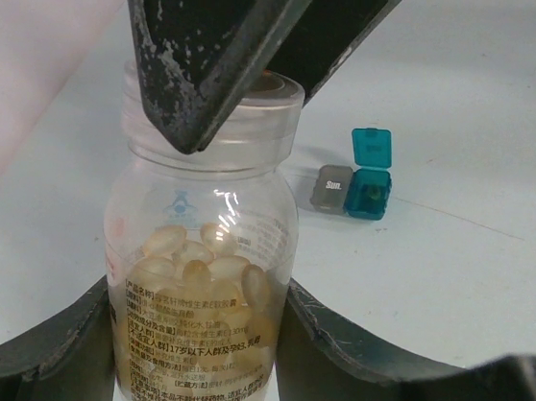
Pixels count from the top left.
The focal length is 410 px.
Estimate the actual length of the tiny teal case. 71 mm
Quick one: the tiny teal case or the pill bottle, which is farther out from the camera? the tiny teal case
What is the Euclidean distance between the pill bottle near (202, 210) and the tiny teal case near (369, 191)? 270 mm
